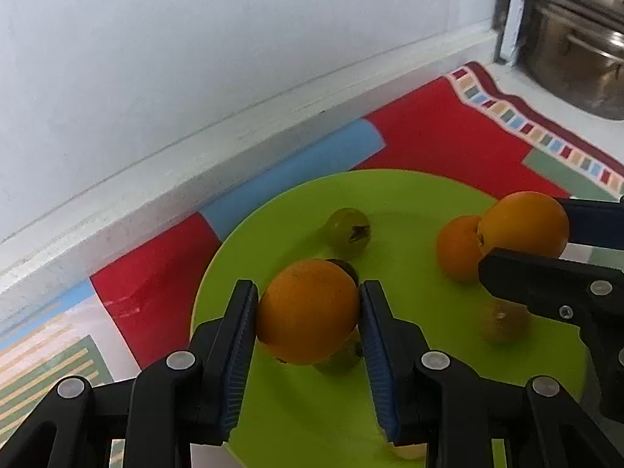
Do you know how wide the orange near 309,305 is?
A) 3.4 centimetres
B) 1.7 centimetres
A

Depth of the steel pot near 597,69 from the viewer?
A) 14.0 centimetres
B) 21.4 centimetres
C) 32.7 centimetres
C

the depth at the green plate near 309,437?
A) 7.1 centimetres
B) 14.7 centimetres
B

